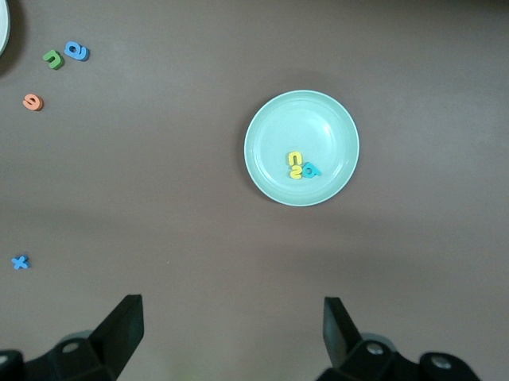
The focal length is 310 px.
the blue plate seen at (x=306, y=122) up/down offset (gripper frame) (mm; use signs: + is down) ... -136
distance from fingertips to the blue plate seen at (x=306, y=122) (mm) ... 425
